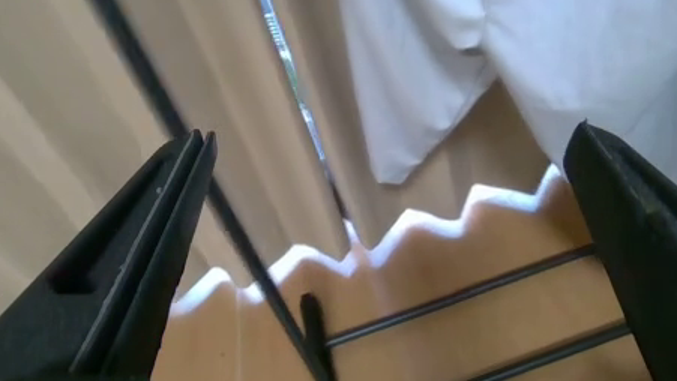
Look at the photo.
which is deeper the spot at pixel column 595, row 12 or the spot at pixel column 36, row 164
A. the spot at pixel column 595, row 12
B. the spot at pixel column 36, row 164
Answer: B
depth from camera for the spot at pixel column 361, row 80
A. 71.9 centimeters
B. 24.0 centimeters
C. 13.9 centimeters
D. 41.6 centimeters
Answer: A
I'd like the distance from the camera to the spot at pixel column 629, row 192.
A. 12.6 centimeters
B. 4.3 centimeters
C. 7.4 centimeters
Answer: A
